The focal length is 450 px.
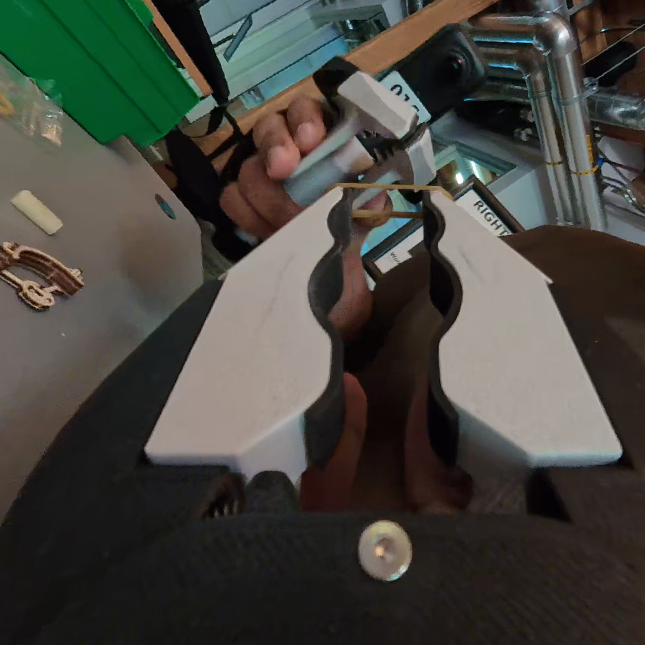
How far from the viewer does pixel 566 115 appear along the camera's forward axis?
230.2 centimetres

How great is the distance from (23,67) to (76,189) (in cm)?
12.4

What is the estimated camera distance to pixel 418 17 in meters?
2.467

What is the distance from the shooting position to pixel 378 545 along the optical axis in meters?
0.056

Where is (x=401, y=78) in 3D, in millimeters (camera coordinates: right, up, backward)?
(52, 159, -263)

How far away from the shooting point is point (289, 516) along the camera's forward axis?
0.196ft

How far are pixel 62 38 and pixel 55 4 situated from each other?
26 mm

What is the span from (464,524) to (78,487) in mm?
51

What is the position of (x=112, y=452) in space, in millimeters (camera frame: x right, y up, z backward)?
(-29, -17, -74)

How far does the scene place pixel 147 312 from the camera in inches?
13.21

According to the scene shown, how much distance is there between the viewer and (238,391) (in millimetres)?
79

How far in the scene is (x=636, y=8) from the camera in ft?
7.571

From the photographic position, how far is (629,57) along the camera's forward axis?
2.275 metres

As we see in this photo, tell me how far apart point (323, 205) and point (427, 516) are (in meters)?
0.084

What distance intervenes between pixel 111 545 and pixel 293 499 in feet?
0.071

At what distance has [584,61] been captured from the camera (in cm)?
274.8

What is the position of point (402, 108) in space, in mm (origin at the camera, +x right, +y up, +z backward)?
(30, 80, -153)
